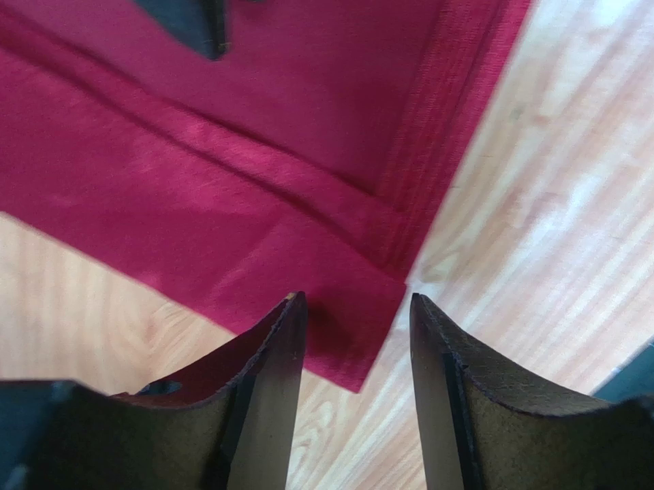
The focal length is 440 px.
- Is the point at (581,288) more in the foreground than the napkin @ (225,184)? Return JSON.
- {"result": true}
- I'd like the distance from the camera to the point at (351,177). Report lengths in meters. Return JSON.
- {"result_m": 0.148}
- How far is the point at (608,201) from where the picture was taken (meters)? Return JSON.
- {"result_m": 0.126}
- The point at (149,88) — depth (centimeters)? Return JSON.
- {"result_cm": 15.9}
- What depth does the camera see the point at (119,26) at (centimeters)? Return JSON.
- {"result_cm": 15.0}
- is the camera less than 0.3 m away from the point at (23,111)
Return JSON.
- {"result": true}
